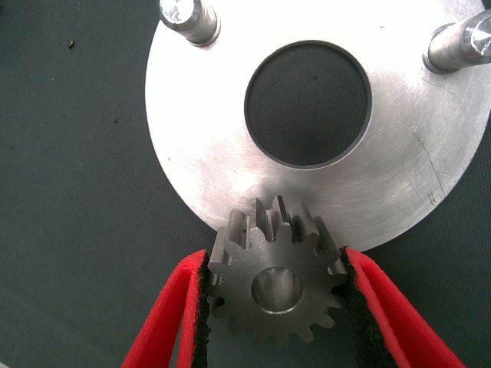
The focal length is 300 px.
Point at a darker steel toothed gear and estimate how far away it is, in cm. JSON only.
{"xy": [277, 267], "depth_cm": 8.4}
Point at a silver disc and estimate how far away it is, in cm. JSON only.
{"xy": [415, 147], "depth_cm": 12.2}
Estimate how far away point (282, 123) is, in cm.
13.0
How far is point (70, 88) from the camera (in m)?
0.138
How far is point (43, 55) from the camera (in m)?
0.136
